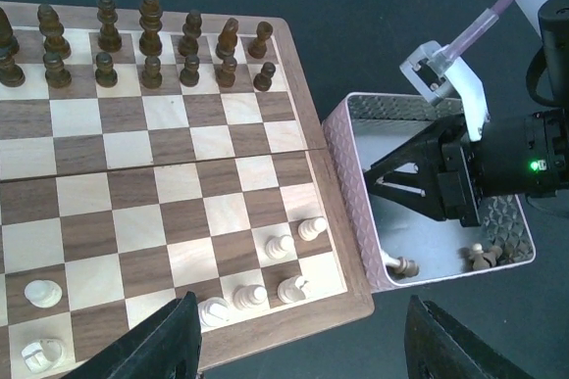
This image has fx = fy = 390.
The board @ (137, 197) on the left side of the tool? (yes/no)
yes
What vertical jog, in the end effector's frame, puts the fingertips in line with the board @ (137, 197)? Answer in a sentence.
For the arm to point straight at the board @ (137, 197), its up/down shift in the tool frame is 5.0 centimetres down.
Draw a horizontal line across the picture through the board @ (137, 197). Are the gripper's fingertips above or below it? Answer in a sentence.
In the picture, the gripper's fingertips are below the board @ (137, 197).
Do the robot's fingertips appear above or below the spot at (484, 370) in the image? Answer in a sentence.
The robot's fingertips appear above the spot at (484, 370) in the image.
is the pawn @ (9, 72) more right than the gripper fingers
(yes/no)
no
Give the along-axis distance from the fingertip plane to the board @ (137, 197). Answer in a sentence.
The forward distance from the fingertips along the gripper's axis to the board @ (137, 197) is 16.3 centimetres.
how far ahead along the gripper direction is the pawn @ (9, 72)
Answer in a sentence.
The gripper's remaining advance to be level with the pawn @ (9, 72) is 18.7 centimetres.
